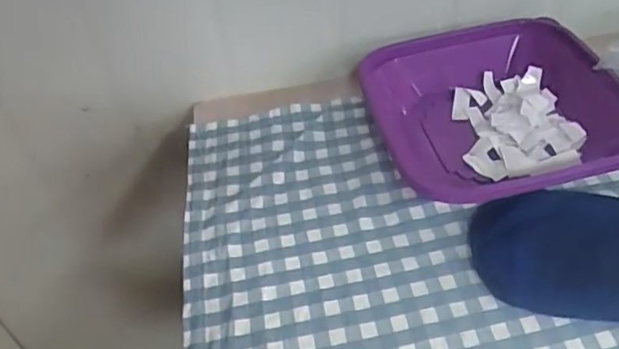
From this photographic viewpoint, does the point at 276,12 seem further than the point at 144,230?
No

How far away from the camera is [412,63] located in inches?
20.06

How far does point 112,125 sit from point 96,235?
0.160m

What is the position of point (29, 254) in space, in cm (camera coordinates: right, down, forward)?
(-30.2, 8.6, 67.1)

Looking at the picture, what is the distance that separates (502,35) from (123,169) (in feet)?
1.244

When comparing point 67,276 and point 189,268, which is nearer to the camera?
point 189,268

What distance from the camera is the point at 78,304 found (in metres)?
0.705

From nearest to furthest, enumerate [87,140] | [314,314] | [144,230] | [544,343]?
[544,343] → [314,314] → [87,140] → [144,230]

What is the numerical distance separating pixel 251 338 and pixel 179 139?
244mm

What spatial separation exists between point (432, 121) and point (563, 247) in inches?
6.05

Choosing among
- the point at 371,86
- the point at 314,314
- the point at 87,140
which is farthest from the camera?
the point at 87,140

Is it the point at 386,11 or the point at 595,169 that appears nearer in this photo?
the point at 595,169

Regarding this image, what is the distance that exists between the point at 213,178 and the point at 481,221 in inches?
8.14

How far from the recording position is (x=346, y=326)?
36.8cm

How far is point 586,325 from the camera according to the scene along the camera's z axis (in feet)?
1.137

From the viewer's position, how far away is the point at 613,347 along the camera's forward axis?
33.5 centimetres

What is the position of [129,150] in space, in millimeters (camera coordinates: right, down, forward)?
(-170, -23, 578)

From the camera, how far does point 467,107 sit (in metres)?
0.501

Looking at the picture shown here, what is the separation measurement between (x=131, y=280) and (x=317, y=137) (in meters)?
0.321

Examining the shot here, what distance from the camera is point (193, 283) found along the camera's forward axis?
0.406 meters

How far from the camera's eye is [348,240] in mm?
419

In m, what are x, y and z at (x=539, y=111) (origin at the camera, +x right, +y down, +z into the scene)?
(0.184, -0.050, 0.471)

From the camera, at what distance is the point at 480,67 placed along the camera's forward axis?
1.673 ft
